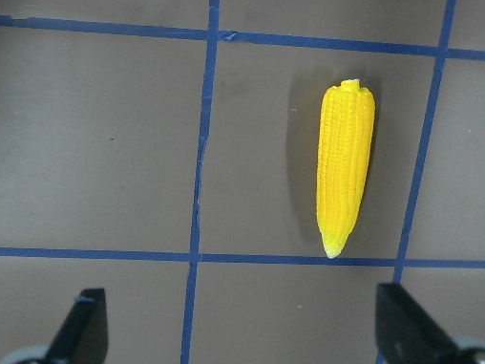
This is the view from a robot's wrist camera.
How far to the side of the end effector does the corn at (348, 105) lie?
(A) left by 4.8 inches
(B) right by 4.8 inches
(B)
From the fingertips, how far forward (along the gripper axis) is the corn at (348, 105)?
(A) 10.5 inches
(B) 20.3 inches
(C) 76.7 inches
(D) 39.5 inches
(A)
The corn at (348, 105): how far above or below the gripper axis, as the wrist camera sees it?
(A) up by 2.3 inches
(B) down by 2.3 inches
(A)
